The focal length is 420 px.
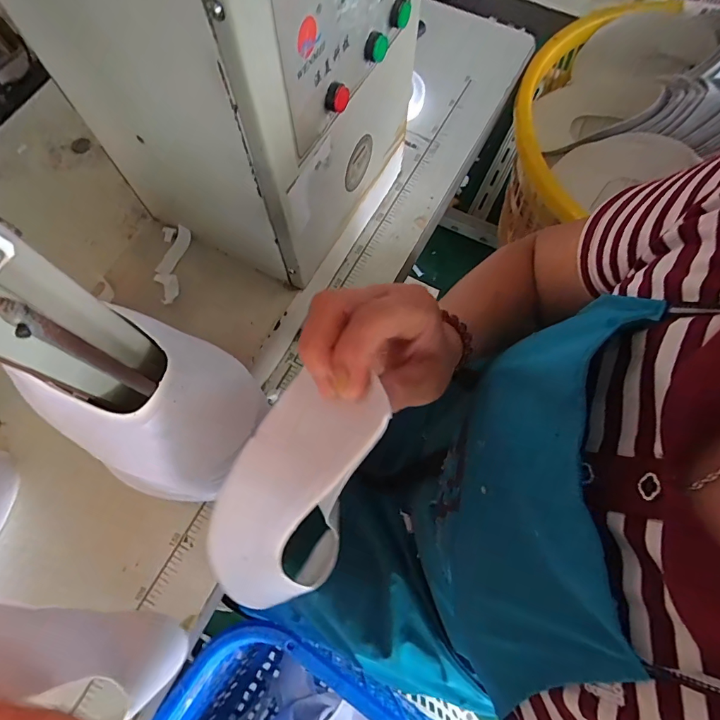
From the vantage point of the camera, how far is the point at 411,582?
467 millimetres

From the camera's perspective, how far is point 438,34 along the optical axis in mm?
583

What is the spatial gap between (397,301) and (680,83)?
0.61m

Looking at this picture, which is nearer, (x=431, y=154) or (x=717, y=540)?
(x=717, y=540)

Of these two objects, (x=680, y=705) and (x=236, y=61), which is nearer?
(x=680, y=705)

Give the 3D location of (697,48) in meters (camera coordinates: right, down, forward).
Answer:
(0.459, -0.424, 0.581)

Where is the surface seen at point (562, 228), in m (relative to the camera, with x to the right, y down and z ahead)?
(0.179, -0.117, 0.378)

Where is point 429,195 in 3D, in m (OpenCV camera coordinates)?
(0.083, -0.196, 0.506)

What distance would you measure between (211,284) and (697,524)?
0.39 m

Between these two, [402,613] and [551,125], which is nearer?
[402,613]

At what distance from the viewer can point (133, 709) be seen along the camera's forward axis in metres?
0.27

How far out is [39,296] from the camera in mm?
200

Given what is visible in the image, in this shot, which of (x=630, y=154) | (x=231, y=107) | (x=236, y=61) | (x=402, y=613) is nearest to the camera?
(x=236, y=61)

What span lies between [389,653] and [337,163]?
490 mm

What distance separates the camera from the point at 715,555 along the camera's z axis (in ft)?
0.54

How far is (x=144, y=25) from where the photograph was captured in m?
0.21

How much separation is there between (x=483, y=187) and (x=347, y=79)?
1.25 metres

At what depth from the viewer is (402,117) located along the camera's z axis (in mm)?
429

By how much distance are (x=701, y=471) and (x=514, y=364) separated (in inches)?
4.79

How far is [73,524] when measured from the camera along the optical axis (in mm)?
384

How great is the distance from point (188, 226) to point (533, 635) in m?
0.42

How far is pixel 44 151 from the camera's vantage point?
0.53 meters

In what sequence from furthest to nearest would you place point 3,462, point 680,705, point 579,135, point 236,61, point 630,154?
1. point 579,135
2. point 630,154
3. point 3,462
4. point 236,61
5. point 680,705
